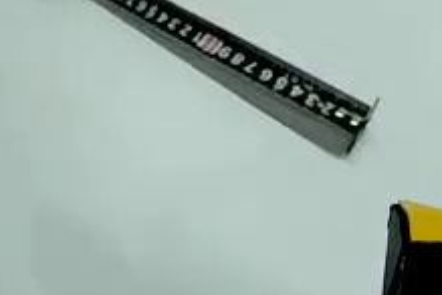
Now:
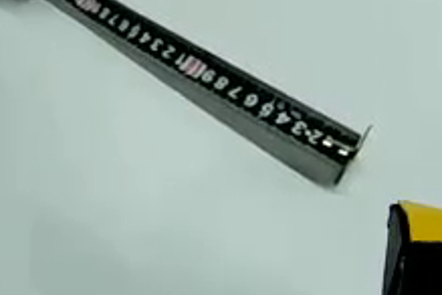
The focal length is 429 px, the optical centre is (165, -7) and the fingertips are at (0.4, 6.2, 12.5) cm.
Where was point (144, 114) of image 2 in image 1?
[158, 93]
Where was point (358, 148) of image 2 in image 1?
[368, 118]
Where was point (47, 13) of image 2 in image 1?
out of view
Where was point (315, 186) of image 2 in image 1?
[328, 155]
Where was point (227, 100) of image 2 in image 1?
[243, 74]
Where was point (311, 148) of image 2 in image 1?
[325, 119]
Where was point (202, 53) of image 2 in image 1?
[218, 31]
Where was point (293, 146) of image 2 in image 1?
[307, 117]
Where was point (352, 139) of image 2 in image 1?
[363, 110]
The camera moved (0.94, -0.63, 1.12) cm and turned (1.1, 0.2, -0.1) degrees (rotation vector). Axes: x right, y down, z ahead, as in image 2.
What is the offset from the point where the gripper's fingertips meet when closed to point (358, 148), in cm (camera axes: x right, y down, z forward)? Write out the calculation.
In image 1: (368, 118)
Lens distortion: too large to triangulate
Depth: about 18.6 cm
Right of the camera: about 9.5 cm
Down from the camera: about 7.6 cm
From the fingertips = (right, down, depth) - fingertips = (9.5, 7.6, 18.6) - (0.4, 6.2, 12.5) = (9.1, 1.4, 6.1) cm
Between the fingers? no
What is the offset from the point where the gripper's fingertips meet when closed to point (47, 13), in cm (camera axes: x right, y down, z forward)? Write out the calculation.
In image 1: out of view, so can't triangulate
Depth: about 29.6 cm
Right of the camera: about -8.4 cm
Down from the camera: about 1.4 cm
From the fingertips = (right, down, depth) - fingertips = (-8.4, 1.4, 29.6) - (0.4, 6.2, 12.5) = (-8.8, -4.8, 17.1) cm
Between the fingers? no
